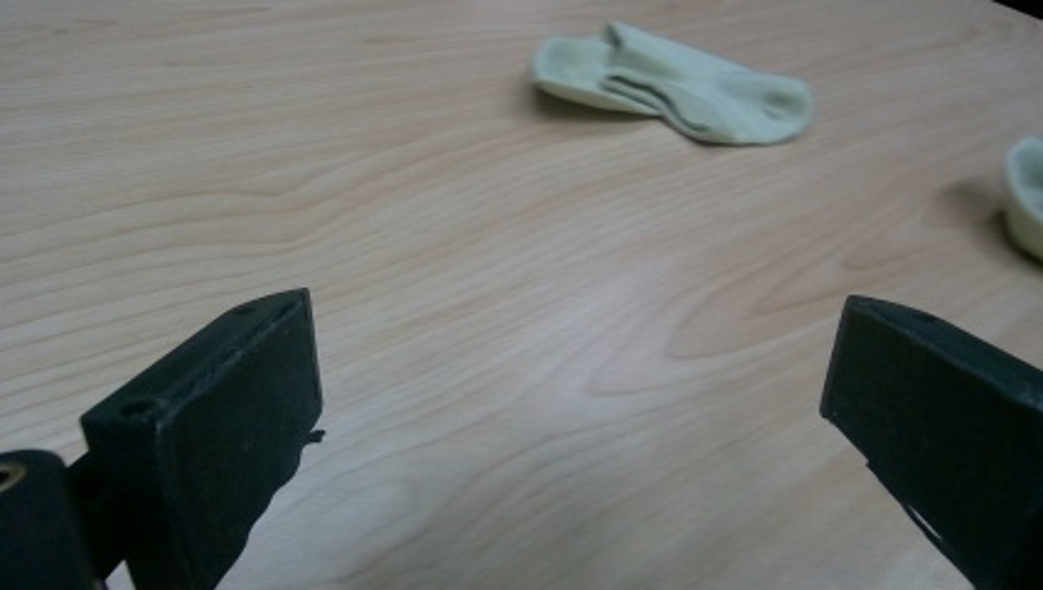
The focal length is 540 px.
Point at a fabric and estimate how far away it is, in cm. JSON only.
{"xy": [623, 70], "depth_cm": 26.2}
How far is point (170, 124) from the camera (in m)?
0.21
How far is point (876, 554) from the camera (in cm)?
12.6
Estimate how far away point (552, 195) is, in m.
0.20
